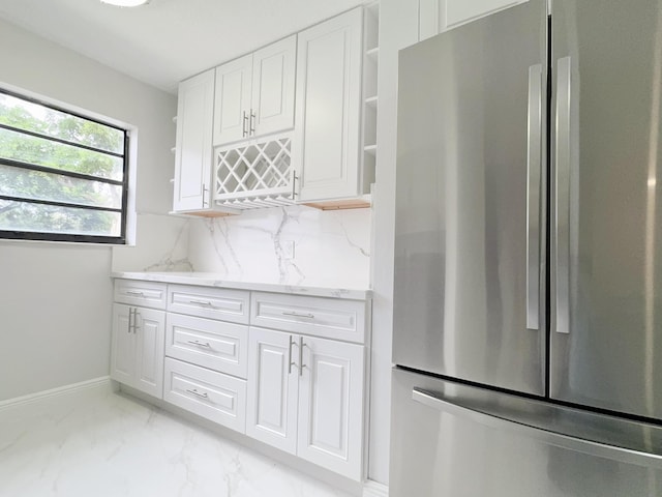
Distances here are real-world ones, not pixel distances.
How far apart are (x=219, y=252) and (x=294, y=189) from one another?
118cm

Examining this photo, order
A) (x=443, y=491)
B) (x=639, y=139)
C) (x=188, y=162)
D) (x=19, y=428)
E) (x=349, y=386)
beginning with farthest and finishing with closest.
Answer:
(x=188, y=162) > (x=19, y=428) > (x=349, y=386) > (x=443, y=491) > (x=639, y=139)

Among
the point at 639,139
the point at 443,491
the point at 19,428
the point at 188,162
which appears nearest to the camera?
the point at 639,139

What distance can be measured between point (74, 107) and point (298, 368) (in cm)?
246

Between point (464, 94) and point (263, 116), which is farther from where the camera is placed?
point (263, 116)

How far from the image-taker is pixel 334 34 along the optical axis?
77.4 inches

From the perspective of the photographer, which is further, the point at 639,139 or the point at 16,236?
the point at 16,236

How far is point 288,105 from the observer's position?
7.03 ft

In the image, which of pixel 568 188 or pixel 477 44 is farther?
pixel 477 44

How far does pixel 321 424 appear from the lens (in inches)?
61.9

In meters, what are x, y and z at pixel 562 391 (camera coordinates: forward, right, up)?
(0.84, 0.56, -0.35)

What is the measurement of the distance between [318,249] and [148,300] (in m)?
1.24

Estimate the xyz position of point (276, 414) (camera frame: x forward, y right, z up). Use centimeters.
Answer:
(171, -27, -83)

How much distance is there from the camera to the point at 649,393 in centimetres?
74

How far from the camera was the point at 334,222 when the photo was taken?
2.33 meters

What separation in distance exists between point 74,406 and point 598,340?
3.00 m

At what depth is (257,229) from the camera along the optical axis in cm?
271

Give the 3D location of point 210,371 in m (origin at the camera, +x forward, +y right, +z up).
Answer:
(1.99, -0.70, -0.71)

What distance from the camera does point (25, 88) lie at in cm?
220

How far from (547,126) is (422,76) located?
17.1 inches

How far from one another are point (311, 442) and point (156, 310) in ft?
4.58

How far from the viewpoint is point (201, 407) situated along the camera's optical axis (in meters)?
2.01

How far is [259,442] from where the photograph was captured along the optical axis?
1.85 metres
